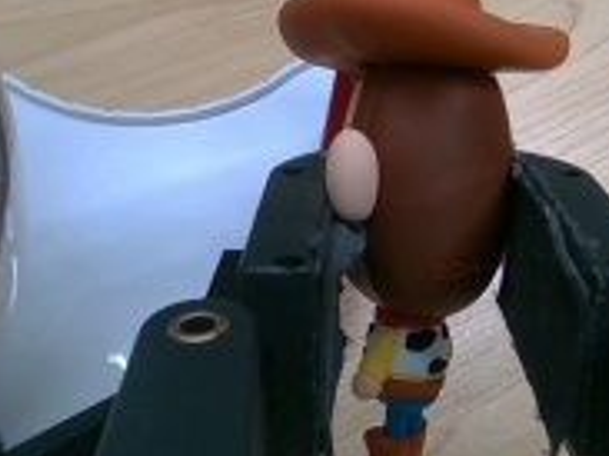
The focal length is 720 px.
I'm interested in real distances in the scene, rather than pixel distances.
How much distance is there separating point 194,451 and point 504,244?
0.196 feet

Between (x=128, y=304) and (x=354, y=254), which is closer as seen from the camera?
(x=354, y=254)

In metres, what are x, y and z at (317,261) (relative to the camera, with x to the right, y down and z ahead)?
(0.002, 0.003, 0.078)

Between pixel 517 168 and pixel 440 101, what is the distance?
0.017 meters

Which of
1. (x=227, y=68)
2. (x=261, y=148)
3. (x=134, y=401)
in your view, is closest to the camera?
(x=134, y=401)

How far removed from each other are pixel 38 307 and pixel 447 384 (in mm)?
90

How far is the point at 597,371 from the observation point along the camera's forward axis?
0.249ft

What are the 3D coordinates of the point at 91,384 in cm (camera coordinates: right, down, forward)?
(-4.2, 3.1, 14.8)

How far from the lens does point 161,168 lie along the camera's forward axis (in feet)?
0.575

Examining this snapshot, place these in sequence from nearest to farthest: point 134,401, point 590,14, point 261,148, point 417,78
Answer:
point 134,401 < point 417,78 < point 261,148 < point 590,14

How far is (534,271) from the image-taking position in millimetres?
90

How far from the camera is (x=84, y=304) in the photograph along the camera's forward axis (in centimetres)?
15.7

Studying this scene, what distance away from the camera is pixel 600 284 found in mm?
73

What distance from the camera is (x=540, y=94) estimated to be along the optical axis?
8.31 inches

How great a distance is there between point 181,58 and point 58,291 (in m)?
0.083

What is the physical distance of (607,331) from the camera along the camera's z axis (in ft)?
0.243

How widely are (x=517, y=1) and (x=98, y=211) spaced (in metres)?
0.152

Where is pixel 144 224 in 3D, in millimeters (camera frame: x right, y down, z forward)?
(-36, -1, 167)

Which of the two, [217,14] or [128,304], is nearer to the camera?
[128,304]

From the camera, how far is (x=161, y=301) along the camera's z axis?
158mm

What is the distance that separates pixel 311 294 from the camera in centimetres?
7.7

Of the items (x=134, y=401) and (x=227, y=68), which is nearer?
(x=134, y=401)
